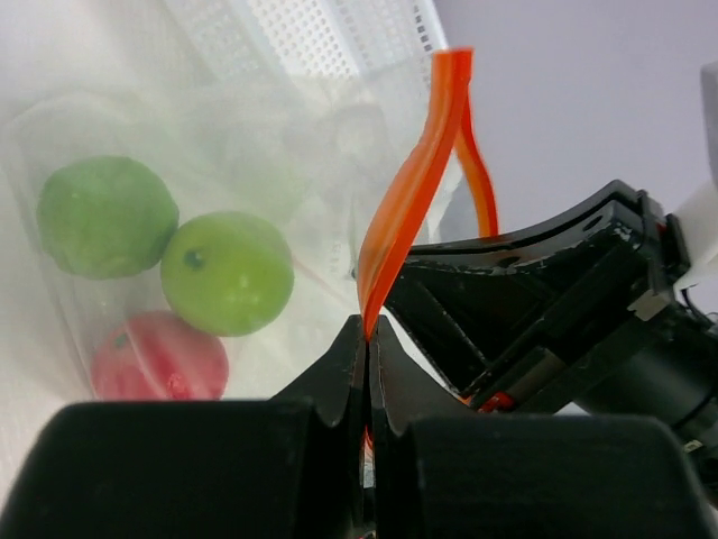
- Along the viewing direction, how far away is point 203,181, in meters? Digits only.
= 0.362
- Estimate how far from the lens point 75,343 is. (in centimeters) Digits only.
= 28.5
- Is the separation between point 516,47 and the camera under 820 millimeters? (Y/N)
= Y
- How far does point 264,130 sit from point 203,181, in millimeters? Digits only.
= 85
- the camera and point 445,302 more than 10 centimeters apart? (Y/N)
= Y
